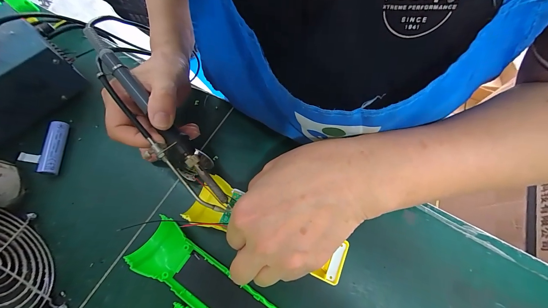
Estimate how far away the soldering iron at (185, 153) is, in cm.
21.1
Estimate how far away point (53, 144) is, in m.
0.270
